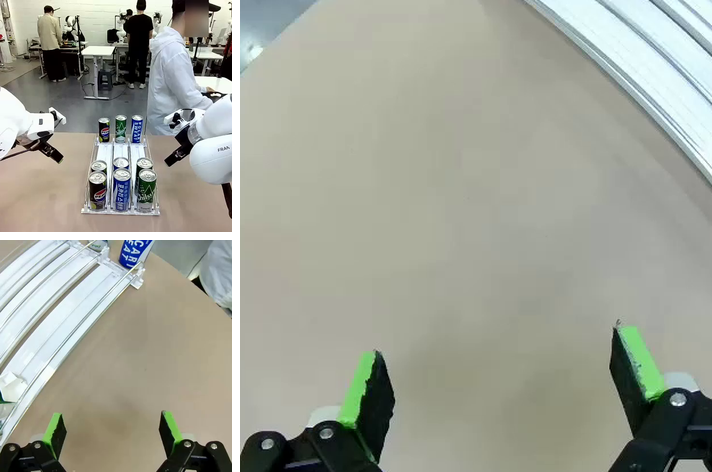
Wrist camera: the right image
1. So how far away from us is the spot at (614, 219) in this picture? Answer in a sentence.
It's 23.9 centimetres away.
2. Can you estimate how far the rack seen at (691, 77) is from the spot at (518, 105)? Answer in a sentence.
They're about 11.7 centimetres apart.
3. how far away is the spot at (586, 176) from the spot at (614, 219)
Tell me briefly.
approx 3.1 centimetres
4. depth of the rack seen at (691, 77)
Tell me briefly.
Maybe 22.8 centimetres.
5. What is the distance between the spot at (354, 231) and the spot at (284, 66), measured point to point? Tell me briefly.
Straight line: 15.6 centimetres.
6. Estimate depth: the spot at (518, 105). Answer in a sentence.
It's 25.5 centimetres away.
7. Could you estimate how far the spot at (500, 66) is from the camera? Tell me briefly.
Looks like 25.9 centimetres.
